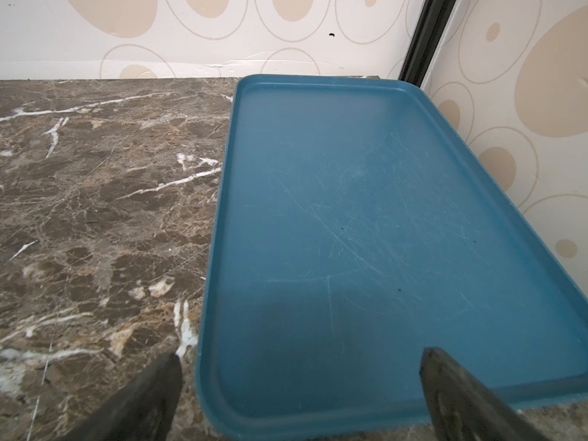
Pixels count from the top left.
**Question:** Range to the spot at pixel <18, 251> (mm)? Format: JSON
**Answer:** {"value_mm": 189}

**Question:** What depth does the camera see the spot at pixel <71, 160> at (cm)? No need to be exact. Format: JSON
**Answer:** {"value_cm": 25}

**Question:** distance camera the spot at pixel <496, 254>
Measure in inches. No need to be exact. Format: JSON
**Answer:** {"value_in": 8}

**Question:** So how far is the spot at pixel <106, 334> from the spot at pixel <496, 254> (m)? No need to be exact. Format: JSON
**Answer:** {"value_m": 0.30}

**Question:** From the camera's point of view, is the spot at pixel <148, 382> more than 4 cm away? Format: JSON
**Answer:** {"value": true}

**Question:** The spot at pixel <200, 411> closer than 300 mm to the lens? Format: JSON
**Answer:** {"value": true}

